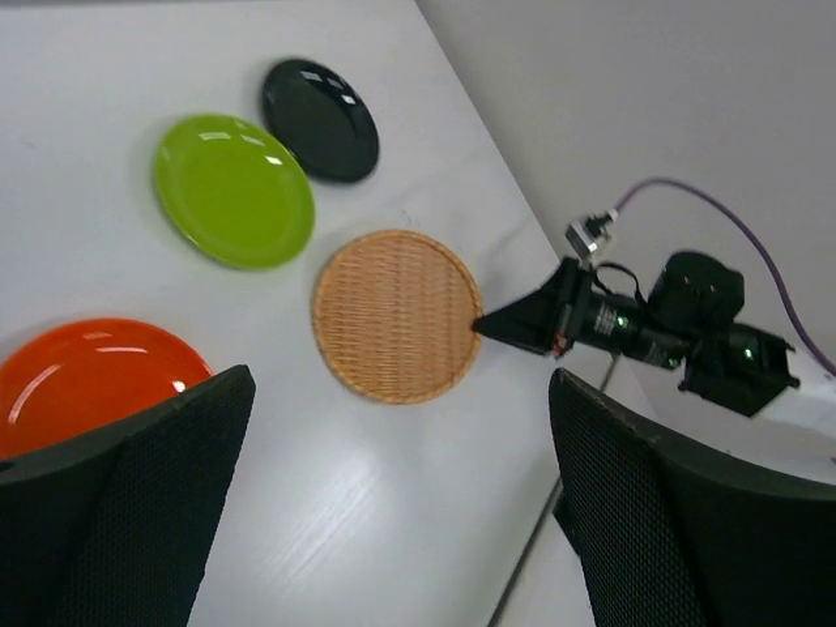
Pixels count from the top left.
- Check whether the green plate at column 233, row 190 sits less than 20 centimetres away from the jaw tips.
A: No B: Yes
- A: No
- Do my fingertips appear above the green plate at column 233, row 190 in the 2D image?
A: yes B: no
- B: no
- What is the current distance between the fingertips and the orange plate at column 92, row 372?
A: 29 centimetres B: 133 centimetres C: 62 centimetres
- A: 29 centimetres
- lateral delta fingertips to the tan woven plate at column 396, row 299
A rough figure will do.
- Left 2 centimetres
